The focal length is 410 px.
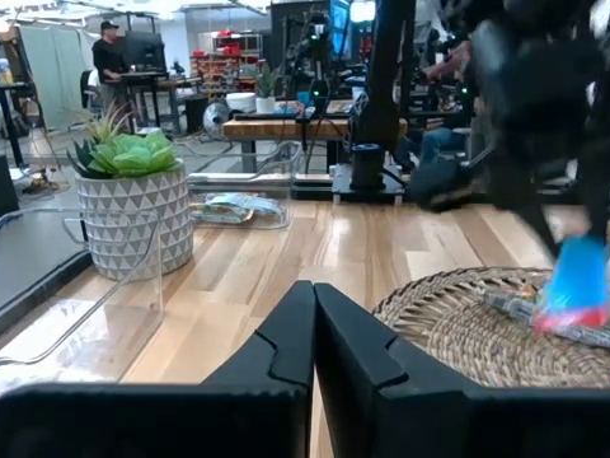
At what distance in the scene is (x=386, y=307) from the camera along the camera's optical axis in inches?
16.73

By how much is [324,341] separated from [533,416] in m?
0.054

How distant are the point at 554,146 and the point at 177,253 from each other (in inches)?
16.14

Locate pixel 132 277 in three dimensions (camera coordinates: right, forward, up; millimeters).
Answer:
(-209, 487, -60)

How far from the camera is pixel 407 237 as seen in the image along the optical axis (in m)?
0.604

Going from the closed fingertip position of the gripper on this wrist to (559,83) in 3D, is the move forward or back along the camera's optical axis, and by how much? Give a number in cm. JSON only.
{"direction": "forward", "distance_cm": 14.5}

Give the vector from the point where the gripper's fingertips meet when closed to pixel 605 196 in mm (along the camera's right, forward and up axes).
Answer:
(188, 162, 41)

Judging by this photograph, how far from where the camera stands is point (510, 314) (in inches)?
15.80

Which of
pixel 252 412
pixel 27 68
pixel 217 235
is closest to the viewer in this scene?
pixel 252 412

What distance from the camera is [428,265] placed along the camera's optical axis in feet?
1.711

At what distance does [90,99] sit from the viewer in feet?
15.622

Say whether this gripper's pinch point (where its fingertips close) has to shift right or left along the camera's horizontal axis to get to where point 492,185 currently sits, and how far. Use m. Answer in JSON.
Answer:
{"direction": "right", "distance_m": 0.129}

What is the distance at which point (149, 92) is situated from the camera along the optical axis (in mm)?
5013

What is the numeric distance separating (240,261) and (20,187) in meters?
4.446

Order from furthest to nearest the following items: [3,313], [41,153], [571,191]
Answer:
[41,153] > [571,191] > [3,313]

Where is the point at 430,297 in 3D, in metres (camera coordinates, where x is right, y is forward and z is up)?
(0.132, 0.443, -0.072)

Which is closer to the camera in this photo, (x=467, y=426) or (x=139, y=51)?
(x=467, y=426)

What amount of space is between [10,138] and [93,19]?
162.7cm

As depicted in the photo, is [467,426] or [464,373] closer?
[467,426]

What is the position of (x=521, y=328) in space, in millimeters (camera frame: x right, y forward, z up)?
(199, 388, -92)

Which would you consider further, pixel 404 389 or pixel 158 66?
pixel 158 66

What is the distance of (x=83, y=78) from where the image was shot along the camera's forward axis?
15.372 ft

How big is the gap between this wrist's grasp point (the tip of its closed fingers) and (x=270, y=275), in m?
0.399

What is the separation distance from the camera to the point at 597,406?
36 mm

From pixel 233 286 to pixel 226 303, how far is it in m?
0.035

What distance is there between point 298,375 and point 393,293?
15.96 inches

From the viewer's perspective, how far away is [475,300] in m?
0.433
